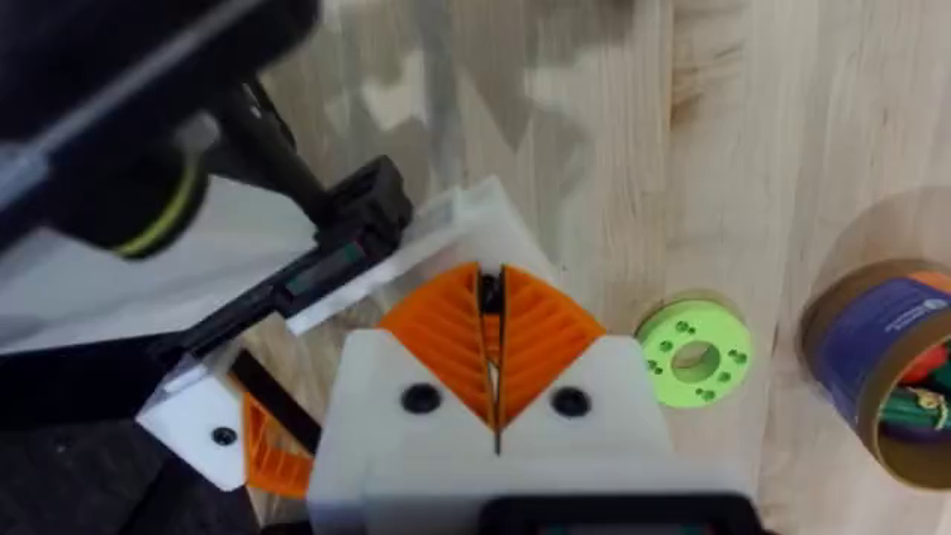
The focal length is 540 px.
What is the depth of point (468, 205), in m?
0.187
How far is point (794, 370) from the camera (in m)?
0.445
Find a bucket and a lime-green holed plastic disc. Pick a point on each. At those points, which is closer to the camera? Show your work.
Bucket: pixel (877, 321), depth ≈ 36.1 cm
Lime-green holed plastic disc: pixel (691, 327), depth ≈ 40.5 cm
Depths: 36.1 < 40.5
Closer: bucket
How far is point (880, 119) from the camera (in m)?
0.367
